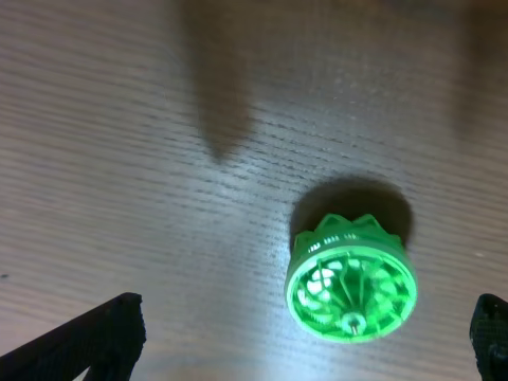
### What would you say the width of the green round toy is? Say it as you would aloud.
five centimetres

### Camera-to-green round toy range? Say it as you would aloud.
thirteen centimetres

